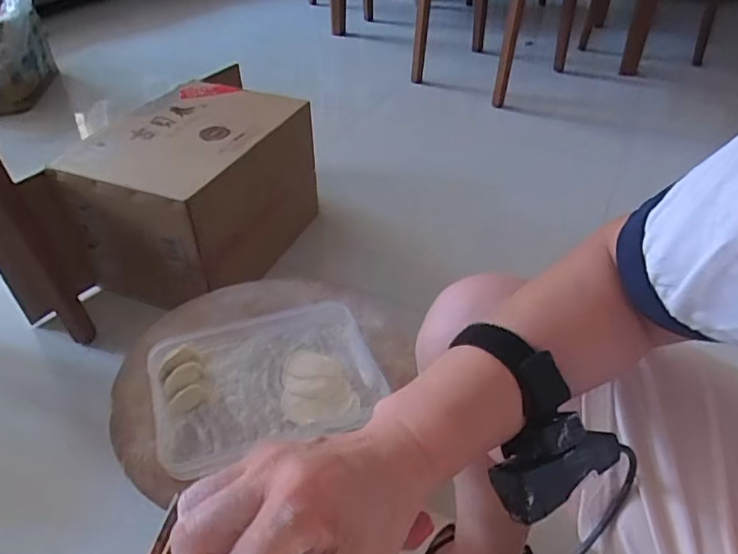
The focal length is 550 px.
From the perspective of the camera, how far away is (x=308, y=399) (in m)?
0.690

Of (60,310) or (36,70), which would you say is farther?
(36,70)

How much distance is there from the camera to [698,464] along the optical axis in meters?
0.370

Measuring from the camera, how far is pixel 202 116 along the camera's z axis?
1.145m

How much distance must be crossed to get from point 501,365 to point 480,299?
0.549 ft

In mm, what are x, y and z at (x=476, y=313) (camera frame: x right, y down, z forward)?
(89, 31, 455)

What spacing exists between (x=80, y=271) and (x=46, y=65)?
1261 mm

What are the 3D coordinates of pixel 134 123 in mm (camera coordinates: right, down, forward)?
(-463, -303, 1077)

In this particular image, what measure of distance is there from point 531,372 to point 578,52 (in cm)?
230.2

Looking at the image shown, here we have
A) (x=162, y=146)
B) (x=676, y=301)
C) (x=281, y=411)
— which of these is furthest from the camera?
(x=162, y=146)

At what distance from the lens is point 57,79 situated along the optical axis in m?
2.026

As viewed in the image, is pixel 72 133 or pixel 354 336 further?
pixel 72 133

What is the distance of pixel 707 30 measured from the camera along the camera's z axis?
2311 mm

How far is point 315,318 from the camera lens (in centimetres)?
81.8

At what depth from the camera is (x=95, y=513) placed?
747mm

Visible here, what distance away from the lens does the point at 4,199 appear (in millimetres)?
770

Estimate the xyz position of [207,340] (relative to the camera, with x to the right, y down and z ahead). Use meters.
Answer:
(-0.225, 0.088, 0.764)

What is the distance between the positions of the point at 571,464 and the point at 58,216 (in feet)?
3.390

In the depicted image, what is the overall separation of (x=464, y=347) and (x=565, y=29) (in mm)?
1980

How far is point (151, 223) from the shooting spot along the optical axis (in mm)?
943

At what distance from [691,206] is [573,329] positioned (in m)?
0.087

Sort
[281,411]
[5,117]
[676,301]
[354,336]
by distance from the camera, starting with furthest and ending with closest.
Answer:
[5,117]
[354,336]
[281,411]
[676,301]

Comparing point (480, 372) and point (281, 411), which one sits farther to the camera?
point (281, 411)
